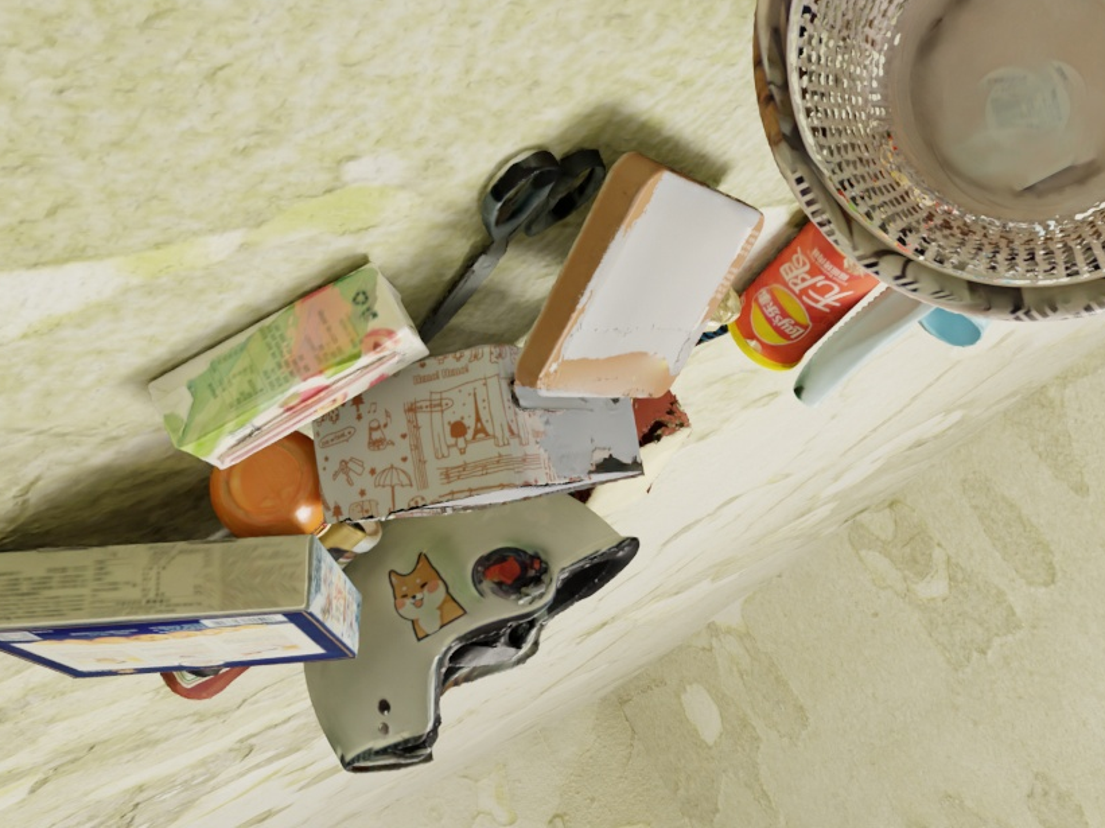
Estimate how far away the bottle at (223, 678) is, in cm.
88.7
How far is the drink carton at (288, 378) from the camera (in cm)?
60.3
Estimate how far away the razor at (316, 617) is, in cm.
82.7
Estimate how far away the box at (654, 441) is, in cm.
102.7
